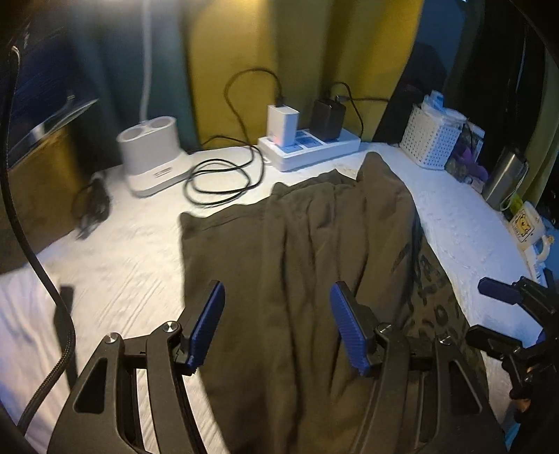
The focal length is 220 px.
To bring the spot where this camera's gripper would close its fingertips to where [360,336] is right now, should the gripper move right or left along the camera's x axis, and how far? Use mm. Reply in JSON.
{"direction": "right", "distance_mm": 31}

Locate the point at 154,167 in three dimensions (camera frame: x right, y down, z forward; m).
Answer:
(-0.188, -0.097, 0.277)

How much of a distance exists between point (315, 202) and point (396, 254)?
11.8 centimetres

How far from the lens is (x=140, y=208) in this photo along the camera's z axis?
0.785 ft

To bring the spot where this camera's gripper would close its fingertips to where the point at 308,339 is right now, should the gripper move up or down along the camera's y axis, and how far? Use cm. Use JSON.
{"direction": "down", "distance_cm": 5.5}

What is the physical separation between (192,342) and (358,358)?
6.3 cm

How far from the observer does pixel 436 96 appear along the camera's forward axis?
0.908 feet

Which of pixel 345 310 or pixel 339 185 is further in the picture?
pixel 339 185

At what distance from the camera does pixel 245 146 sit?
0.35 m

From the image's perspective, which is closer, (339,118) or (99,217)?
(99,217)

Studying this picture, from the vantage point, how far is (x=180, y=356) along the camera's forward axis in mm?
62

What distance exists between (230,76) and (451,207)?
43.9cm

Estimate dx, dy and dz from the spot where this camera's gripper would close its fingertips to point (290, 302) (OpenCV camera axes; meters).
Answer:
(0.010, 0.027, 0.047)

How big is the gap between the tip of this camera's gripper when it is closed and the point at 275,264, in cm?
6.4

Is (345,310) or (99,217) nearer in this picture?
(345,310)

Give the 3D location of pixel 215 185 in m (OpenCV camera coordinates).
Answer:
(-0.087, -0.063, 0.280)

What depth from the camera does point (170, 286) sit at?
18.1 cm

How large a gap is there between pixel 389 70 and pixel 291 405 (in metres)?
0.47

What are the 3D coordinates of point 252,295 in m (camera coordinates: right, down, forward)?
(-0.022, 0.055, 0.174)

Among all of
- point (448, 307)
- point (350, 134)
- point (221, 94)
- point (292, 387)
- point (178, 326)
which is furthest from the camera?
point (350, 134)

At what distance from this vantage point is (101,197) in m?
0.23

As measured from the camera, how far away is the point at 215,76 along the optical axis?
23.8 cm

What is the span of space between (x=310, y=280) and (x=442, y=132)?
0.41 metres

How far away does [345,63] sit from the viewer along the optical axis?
0.28 metres

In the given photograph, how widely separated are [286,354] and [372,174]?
0.774ft

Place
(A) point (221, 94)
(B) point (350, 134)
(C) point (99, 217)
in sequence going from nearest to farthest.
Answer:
(C) point (99, 217), (A) point (221, 94), (B) point (350, 134)

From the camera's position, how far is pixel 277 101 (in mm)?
282
